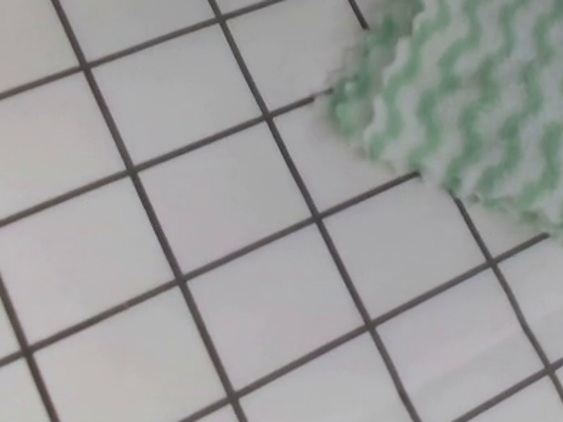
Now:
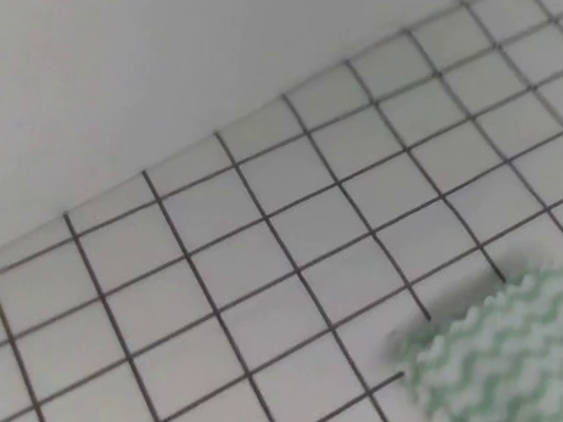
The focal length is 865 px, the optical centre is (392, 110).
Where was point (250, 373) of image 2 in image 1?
[87, 62]
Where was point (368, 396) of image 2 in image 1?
[261, 117]
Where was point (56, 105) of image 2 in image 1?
out of view
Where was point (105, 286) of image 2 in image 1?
out of view
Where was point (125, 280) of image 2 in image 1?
out of view
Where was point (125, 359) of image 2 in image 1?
out of view
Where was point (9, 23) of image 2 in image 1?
out of view
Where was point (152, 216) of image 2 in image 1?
out of view
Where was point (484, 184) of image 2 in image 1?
out of view
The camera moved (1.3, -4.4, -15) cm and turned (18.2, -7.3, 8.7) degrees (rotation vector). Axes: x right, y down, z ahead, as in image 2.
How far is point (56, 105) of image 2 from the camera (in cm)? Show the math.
Same point in image 1: out of view, so can't triangulate
Depth by eye ≈ 43.0 cm
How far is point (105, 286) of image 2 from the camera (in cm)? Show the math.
Same point in image 1: out of view, so can't triangulate
Depth by eye ≈ 47.8 cm
